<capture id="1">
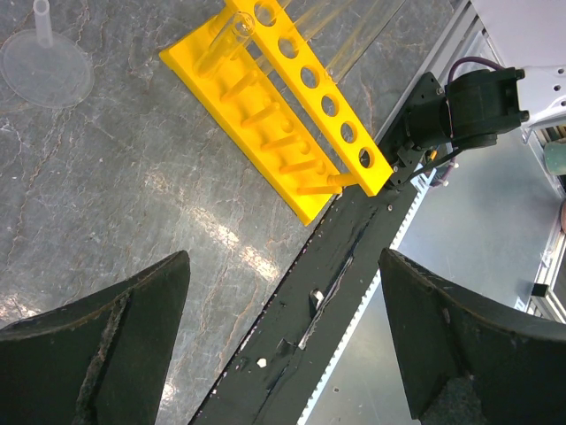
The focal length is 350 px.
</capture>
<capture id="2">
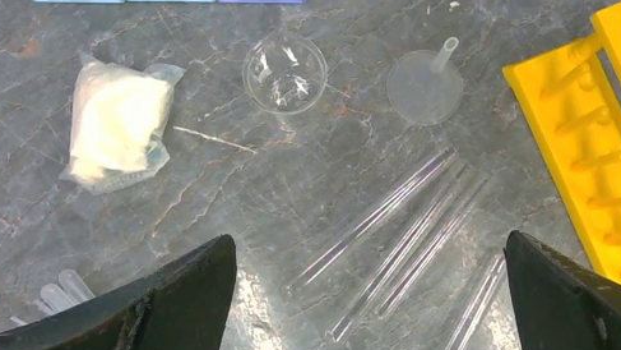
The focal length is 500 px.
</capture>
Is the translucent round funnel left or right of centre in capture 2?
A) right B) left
A
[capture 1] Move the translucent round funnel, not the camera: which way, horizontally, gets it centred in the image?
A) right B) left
A
